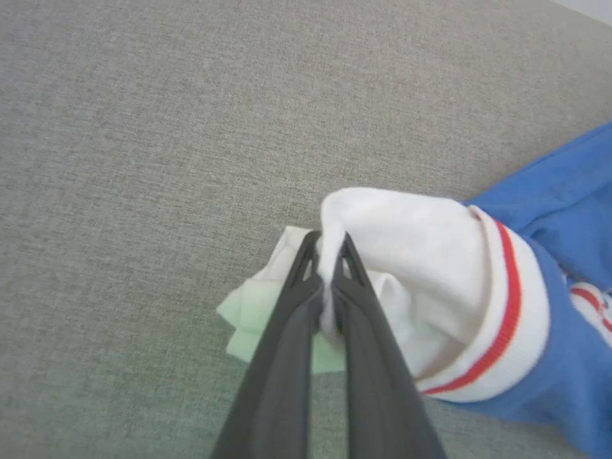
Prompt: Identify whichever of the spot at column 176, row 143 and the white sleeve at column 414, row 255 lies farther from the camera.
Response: The spot at column 176, row 143

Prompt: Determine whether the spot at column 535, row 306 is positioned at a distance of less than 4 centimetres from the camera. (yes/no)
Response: No

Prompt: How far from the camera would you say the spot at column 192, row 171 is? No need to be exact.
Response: 14 centimetres

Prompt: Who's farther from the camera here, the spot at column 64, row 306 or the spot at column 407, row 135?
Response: The spot at column 407, row 135

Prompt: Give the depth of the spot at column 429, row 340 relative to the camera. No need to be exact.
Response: 10 centimetres

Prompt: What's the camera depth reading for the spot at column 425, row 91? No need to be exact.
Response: 18 centimetres

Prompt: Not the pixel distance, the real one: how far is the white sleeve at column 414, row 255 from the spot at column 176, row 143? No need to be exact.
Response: 11 centimetres

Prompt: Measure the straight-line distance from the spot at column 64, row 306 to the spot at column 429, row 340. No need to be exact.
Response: 13 centimetres

